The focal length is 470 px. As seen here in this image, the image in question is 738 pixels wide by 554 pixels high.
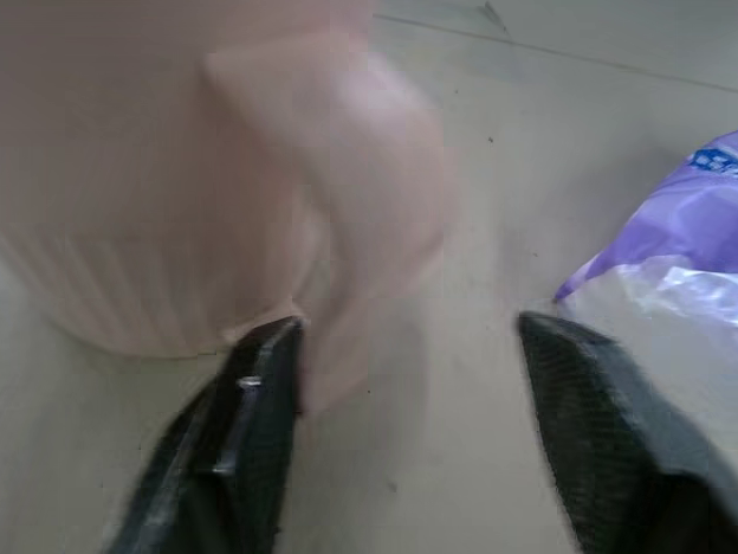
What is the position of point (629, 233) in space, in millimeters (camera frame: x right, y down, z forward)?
(78, -13, 139)

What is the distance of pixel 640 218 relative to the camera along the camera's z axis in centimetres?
14.2

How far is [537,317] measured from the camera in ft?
0.310

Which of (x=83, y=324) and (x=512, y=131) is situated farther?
(x=512, y=131)

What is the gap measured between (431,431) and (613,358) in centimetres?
5.0

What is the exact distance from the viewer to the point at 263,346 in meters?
0.077

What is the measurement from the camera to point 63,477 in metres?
0.096

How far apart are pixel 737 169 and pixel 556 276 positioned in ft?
0.206

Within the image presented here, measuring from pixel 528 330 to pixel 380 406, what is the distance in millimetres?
39

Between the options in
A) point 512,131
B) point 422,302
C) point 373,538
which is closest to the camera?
point 373,538

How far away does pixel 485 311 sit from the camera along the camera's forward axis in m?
0.136

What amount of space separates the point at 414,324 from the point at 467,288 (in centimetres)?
2.3

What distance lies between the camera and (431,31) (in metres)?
0.213

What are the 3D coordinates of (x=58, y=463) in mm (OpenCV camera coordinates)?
(-66, 40, 97)

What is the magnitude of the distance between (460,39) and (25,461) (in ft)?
0.725

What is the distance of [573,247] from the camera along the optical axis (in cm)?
15.3

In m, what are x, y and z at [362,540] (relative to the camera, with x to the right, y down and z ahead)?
(-0.001, 0.053, 0.093)

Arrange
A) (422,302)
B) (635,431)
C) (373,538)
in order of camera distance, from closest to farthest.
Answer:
1. (635,431)
2. (373,538)
3. (422,302)

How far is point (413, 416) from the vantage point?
4.40 inches

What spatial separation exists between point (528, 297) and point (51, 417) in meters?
0.127

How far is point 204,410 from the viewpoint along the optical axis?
0.220 ft

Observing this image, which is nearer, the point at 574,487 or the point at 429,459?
the point at 574,487

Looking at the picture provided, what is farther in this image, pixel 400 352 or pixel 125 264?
pixel 400 352
